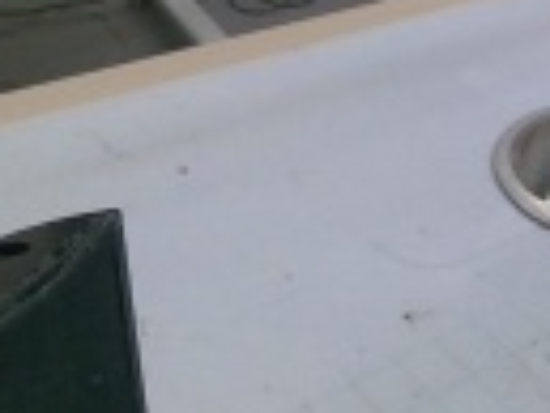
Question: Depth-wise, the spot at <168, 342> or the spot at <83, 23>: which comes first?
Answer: spot at <168, 342>

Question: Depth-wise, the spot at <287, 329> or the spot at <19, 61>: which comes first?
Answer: spot at <287, 329>

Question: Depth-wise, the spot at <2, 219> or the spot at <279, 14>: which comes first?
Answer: spot at <2, 219>

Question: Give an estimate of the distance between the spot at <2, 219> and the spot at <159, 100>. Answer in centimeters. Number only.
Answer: 12

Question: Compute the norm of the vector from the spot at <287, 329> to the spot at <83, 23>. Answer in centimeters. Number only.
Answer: 185

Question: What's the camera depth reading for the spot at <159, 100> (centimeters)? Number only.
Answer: 54

